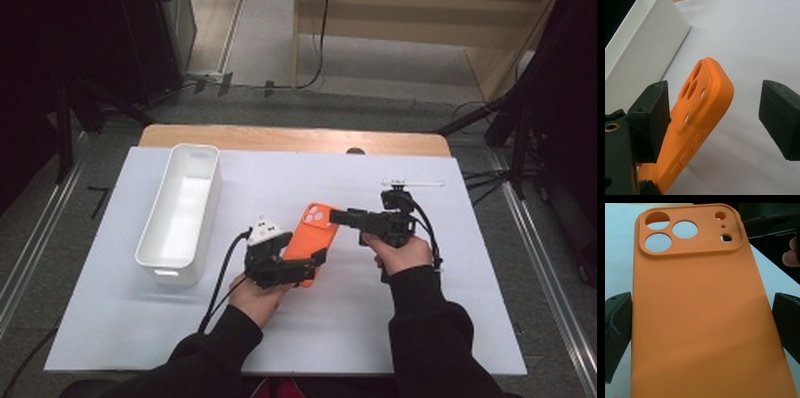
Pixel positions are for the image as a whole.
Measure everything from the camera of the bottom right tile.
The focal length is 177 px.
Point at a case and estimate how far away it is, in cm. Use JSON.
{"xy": [702, 304], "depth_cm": 8.4}
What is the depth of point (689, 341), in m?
0.078
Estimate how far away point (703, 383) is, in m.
0.072
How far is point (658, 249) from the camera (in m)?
0.280
